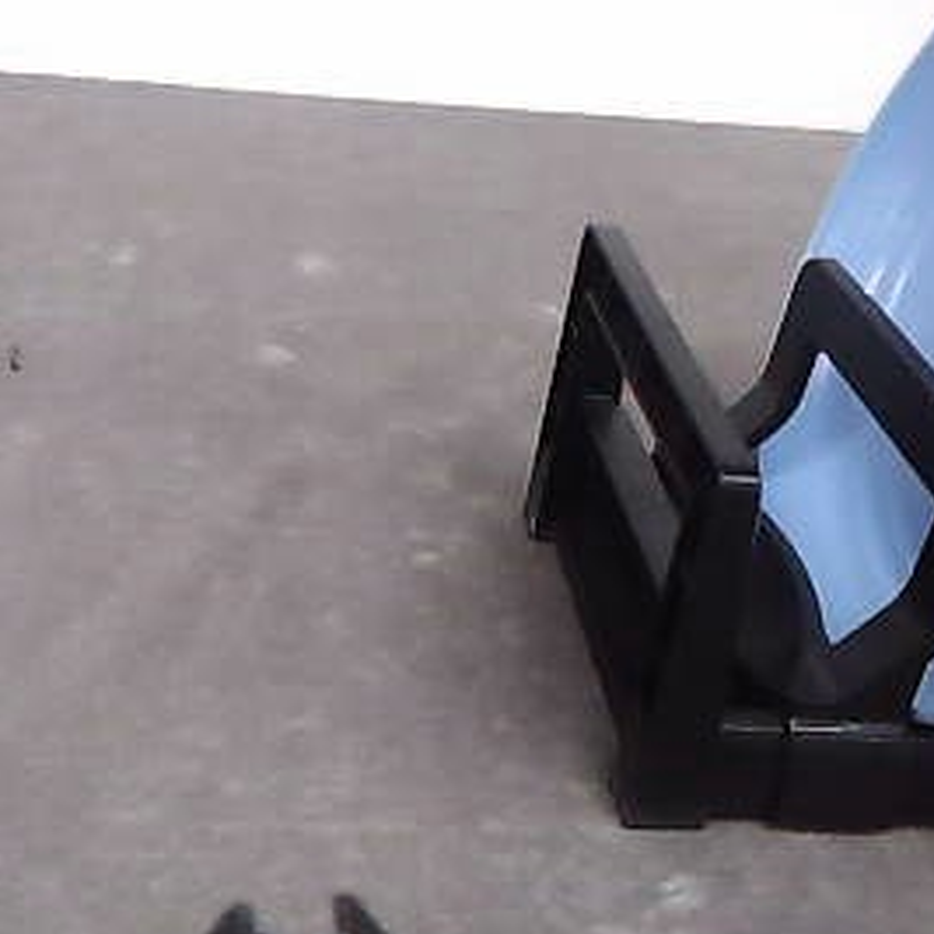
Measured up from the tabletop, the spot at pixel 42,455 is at 0.0 centimeters.
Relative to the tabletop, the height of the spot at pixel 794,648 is 2.6 centimeters.
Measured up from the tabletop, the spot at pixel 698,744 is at 2.0 centimeters.
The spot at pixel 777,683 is 2.6 centimeters above the tabletop.
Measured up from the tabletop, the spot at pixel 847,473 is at 3.4 centimeters.
